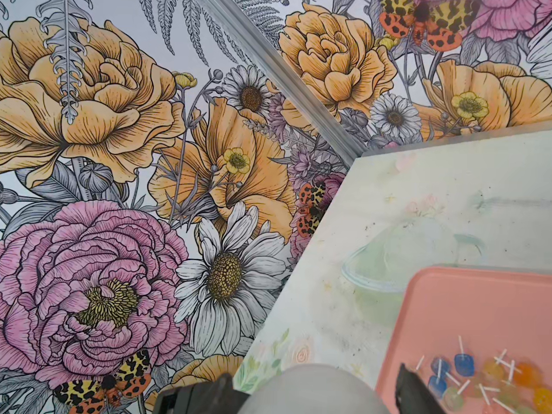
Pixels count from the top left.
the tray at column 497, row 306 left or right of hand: right
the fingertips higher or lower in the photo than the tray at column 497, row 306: lower
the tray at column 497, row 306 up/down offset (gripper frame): down by 164 mm
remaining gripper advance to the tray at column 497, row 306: 216 mm
